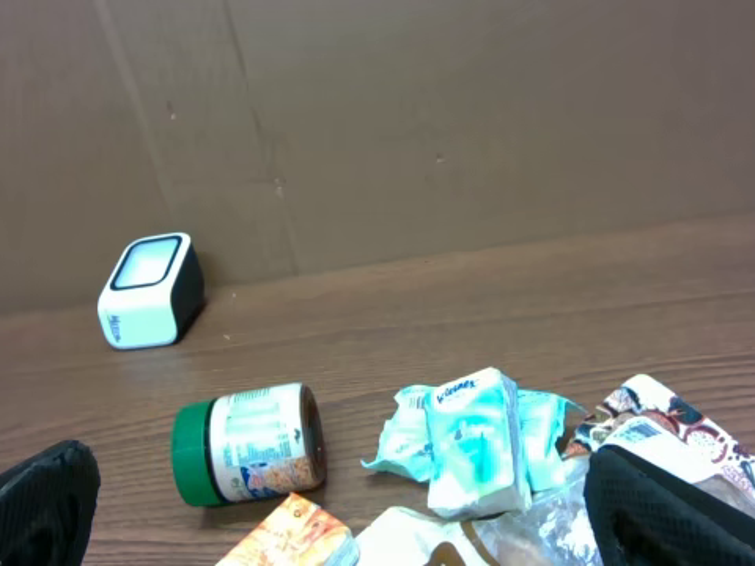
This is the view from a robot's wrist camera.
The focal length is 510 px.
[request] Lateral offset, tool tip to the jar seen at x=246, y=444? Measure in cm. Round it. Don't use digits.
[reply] Six centimetres to the left.
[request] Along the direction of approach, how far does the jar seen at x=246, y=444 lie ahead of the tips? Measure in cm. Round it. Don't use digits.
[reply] Sixteen centimetres.
